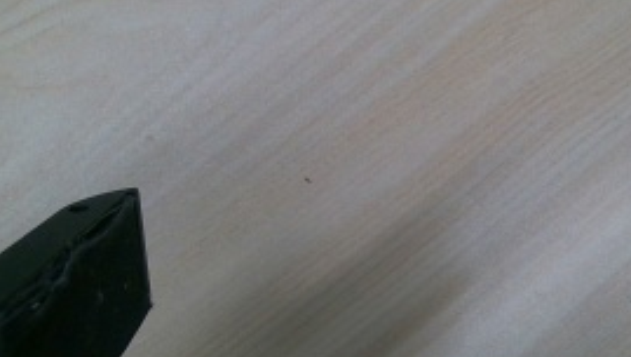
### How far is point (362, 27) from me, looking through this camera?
around 14.9 cm

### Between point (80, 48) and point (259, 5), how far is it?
around 5.1 cm

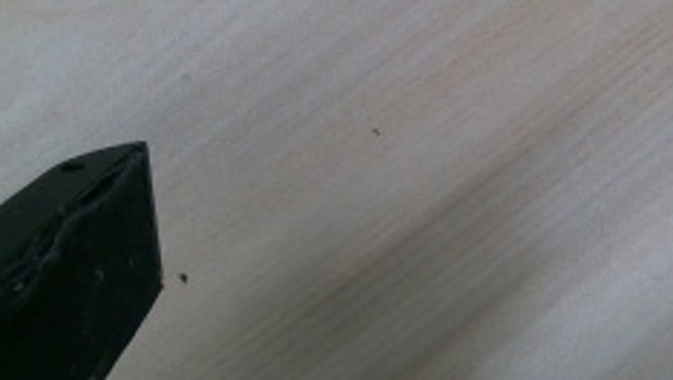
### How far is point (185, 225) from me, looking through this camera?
around 14.1 cm

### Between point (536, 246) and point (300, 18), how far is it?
around 7.5 cm

